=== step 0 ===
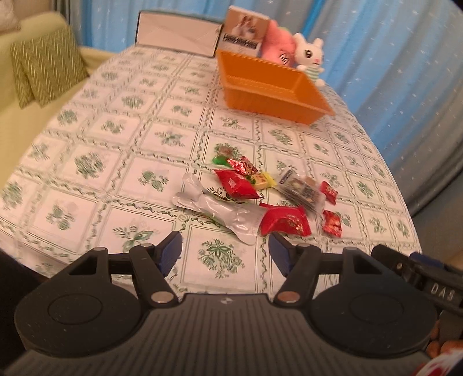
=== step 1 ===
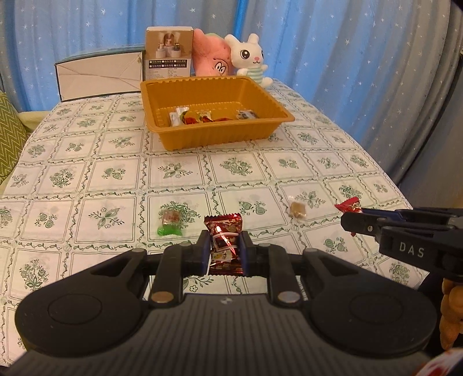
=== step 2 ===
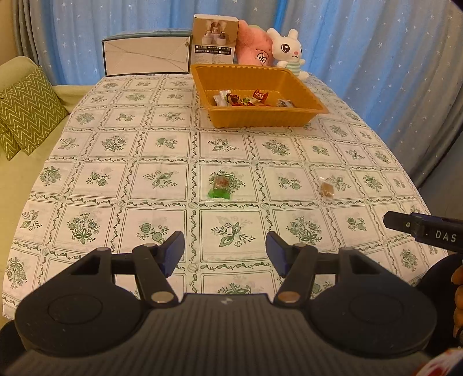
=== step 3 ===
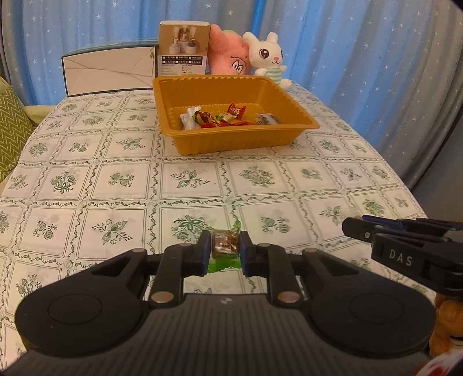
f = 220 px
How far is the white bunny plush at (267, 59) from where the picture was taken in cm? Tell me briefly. That's 51.9 centimeters.
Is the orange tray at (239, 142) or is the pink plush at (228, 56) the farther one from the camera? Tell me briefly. The pink plush is deeper.
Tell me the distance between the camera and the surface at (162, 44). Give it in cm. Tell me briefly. 46.1 centimeters, roughly.
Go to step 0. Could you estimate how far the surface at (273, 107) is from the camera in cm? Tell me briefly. 43.2 centimeters from the camera.
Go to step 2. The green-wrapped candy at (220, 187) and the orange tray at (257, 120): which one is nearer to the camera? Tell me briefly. The green-wrapped candy is the nearer one.
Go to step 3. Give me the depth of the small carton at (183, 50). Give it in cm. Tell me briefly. I'd say 48.6 centimeters.
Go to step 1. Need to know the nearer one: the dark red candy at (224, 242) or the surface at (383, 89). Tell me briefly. The dark red candy at (224, 242) is closest.
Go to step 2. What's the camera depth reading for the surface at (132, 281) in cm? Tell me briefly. 20.6 centimeters, roughly.
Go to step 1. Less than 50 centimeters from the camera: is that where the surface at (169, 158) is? Yes
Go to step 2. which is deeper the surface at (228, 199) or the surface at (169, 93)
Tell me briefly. Probably the surface at (169, 93).
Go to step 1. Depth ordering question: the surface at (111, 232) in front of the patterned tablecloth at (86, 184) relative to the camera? Yes
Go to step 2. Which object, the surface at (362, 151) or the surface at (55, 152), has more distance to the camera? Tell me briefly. The surface at (362, 151) lies farther out.
